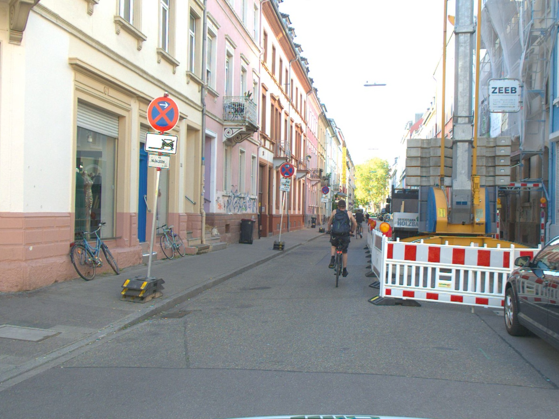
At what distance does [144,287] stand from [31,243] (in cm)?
206

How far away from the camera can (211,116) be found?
794 inches

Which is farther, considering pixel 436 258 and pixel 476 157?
pixel 476 157

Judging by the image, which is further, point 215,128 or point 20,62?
point 215,128

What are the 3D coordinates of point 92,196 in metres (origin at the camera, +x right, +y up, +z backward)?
(-4.59, 0.31, -14.09)

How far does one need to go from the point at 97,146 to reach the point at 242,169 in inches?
493

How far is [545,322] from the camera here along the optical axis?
6.19 meters

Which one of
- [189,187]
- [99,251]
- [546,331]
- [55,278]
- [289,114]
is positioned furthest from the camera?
[289,114]

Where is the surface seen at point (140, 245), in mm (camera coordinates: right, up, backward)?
(-3440, -854, -14160)

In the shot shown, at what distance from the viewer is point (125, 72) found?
1328 cm

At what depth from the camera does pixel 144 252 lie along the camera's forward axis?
14824 mm

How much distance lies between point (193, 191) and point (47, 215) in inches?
357

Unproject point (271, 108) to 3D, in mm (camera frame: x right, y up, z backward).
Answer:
(-439, 5492, -32228)

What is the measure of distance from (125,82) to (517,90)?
43.5 ft

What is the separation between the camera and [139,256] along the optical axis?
14124 millimetres

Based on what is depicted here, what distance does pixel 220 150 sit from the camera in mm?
21724

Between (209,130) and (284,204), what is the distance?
61.3 ft

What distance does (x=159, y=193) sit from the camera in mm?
16947

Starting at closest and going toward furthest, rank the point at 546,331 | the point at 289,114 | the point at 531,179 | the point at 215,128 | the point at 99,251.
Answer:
1. the point at 546,331
2. the point at 99,251
3. the point at 215,128
4. the point at 531,179
5. the point at 289,114

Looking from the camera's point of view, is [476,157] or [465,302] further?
[476,157]

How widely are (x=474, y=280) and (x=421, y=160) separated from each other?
201 inches

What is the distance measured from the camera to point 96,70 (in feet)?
37.9

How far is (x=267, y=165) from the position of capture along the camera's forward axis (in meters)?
31.3
